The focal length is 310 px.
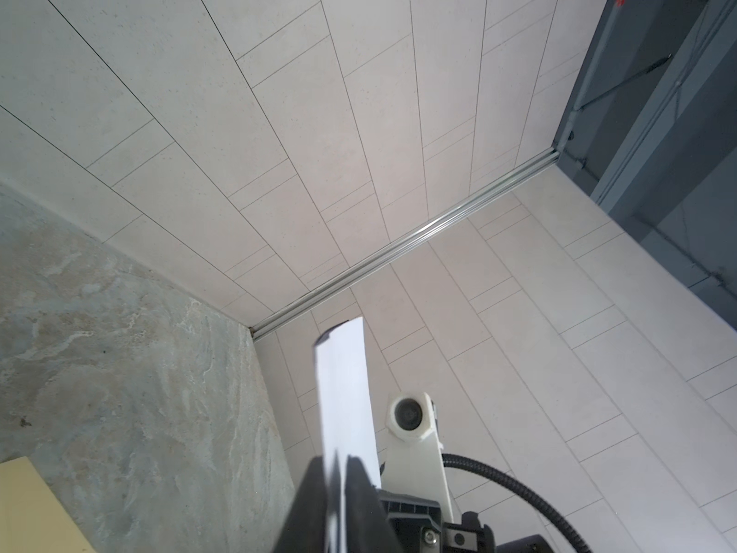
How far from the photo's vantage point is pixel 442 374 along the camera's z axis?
75.1cm

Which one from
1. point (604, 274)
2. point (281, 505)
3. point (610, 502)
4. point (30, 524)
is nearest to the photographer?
point (30, 524)

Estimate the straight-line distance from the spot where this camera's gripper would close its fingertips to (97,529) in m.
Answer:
0.355

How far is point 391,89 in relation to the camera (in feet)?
1.831

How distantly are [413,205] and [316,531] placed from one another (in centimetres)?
79.6

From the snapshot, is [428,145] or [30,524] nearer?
[30,524]

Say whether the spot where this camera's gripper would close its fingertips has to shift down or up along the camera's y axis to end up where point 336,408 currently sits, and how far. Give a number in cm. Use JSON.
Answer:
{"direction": "up", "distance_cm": 1.9}

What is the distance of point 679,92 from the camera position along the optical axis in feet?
6.912

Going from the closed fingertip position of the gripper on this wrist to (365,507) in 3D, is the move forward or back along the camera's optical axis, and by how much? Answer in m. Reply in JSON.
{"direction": "back", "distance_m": 0.022}

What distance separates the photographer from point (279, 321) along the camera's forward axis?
87.6 centimetres

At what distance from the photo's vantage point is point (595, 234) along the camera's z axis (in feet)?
2.691

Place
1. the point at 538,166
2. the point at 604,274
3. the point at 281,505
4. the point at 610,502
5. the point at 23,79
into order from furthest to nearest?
1. the point at 538,166
2. the point at 604,274
3. the point at 610,502
4. the point at 281,505
5. the point at 23,79

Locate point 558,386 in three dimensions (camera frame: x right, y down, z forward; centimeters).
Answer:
(40.4, 22.4, 70.1)

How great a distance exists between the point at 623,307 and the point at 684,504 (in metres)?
0.347

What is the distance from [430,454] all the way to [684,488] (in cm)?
68.4

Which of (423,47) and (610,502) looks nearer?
(423,47)

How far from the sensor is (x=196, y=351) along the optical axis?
555mm

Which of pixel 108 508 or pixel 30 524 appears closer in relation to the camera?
pixel 30 524

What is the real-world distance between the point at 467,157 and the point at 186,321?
716mm

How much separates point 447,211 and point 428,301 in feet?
0.811

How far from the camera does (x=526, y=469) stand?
2.126ft

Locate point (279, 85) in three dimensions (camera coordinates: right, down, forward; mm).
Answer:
(-135, -263, 462)

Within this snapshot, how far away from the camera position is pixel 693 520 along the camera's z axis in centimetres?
58.0

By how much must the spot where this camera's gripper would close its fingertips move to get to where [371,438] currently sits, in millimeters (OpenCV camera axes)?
(12, 12, 45)

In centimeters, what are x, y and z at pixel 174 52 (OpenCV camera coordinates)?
(-24.2, -25.9, 37.4)

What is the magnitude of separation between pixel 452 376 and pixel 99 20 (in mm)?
808

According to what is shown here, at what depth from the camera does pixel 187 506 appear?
1.212ft
